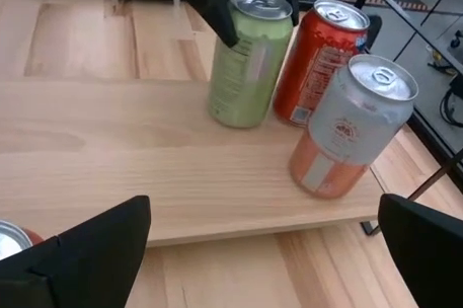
If we keep only the pixel columns to the right of the pale green can located at x=245, y=62's center, is the red can located at x=322, y=57's center kept?
Yes.
If the silver-and-peach can located at x=346, y=127's image x-coordinate (increasing rightward) were mistakenly reported using the pale green can located at x=245, y=62's, would the value be too large or too small?
Too small.
Suppose the red can located at x=322, y=57 and a cup placed at the exact middle of the image trade positions. Which way does the cup travel, right or left?
Right.
If you stood where the camera is, facing the same way, which way, right or left, would you turn your head to look straight at the silver-and-peach can located at x=346, y=127?
Right.
